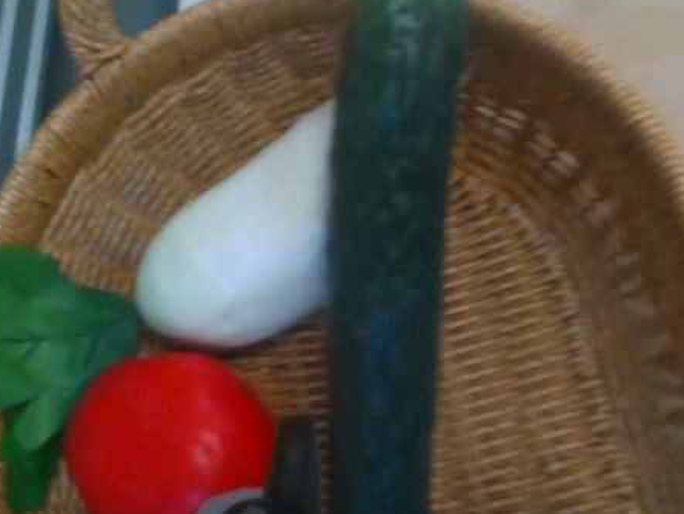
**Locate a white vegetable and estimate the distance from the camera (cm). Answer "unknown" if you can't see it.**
(246, 248), 31.5 cm

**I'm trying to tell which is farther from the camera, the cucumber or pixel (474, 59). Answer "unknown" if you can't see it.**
Pixel (474, 59)

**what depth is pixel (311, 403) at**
Approx. 35.6 cm

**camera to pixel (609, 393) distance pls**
Approx. 32.3 cm

